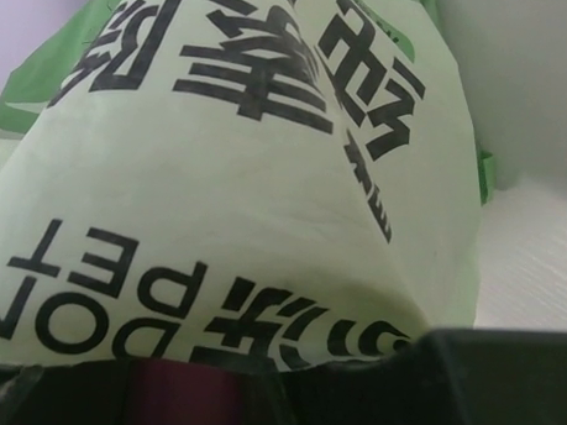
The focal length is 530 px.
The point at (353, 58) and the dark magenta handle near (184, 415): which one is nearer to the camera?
the dark magenta handle near (184, 415)
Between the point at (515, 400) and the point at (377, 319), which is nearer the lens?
the point at (515, 400)
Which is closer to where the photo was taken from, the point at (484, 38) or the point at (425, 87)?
the point at (425, 87)
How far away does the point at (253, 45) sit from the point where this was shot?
0.078 m
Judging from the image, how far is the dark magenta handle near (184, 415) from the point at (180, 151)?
0.039 m
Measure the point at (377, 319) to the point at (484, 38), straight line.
0.127 m
